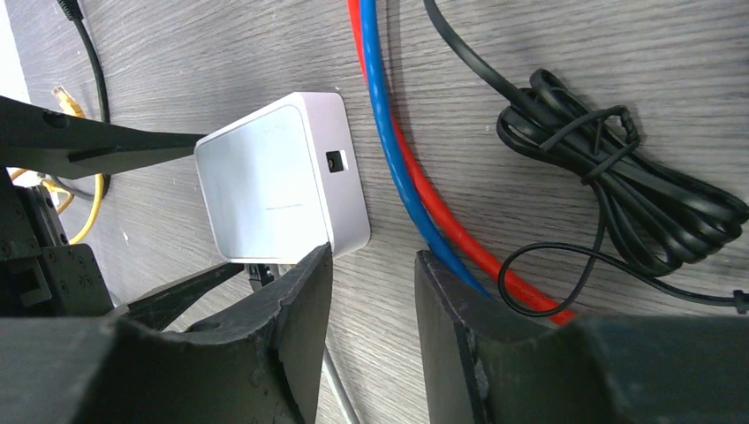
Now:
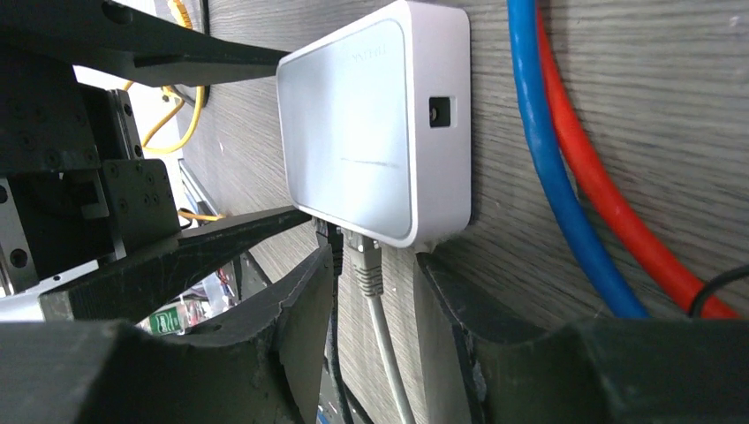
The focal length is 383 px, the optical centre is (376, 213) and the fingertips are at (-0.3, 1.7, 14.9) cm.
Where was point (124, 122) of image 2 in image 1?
[48, 214]
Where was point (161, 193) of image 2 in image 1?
[92, 274]
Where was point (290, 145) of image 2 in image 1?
[216, 211]
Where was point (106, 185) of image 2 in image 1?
[47, 270]
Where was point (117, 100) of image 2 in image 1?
[39, 195]
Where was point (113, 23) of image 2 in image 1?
[53, 128]
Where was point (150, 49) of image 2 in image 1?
[84, 146]
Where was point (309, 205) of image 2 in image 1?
[242, 255]
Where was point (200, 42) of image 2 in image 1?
[129, 135]
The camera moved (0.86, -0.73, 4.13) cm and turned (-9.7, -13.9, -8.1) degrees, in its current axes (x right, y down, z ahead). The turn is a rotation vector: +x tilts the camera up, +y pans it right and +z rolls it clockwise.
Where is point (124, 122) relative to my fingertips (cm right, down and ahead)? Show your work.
Match in image 1: (48, 214)
Lens distortion: small
With the camera's turn undone = (48, 214) rotated by (9.7, 13.9, 8.1) degrees = (185, 119)
Shift in x = 185 - 124 = 61 px
Pixels from centre = 185 - 376 = -191 px
Depth = (focal length * move right - pixels from centre * move ahead) / shift = (383 * 0.86 - (-191) * 4.13) / 61 = (329.38 - (-788.83)) / 61 = 1118.21 / 61 = 18.3 cm
Right of the camera = (x - centre x) * depth / focal length = (124 - 376) * 18.3 / 383 = -12.0 cm
Down from the camera = (y - centre y) * depth / focal length = (122 - 213) * 18.3 / 383 = -4.3 cm
From the fingertips = (right, down, depth) - fingertips = (-12.0, -4.3, 18.3) - (-0.3, 1.7, 14.9) = (-11.7, -6.0, 3.4) cm
Is that point where the fingertips would close? no
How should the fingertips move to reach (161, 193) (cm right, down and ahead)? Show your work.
Match in image 1: (92, 274)
Lens distortion: small
With the camera's turn undone = (92, 274) rotated by (9.7, 13.9, 8.1) degrees = (216, 176)
Shift in x = 216 - 161 = 55 px
Pixels from centre = 216 - 376 = -160 px
Depth = (focal length * move right - pixels from centre * move ahead) / shift = (383 * 0.86 - (-160) * 4.13) / 55 = (329.38 - (-660.8)) / 55 = 990.18 / 55 = 18.0 cm
Right of the camera = (x - centre x) * depth / focal length = (161 - 376) * 18.0 / 383 = -10.1 cm
Down from the camera = (y - centre y) * depth / focal length = (193 - 213) * 18.0 / 383 = -0.9 cm
From the fingertips = (right, down, depth) - fingertips = (-10.1, -0.9, 18.0) - (-0.3, 1.7, 14.9) = (-9.8, -2.6, 3.1) cm
Is that point where the fingertips would close? no
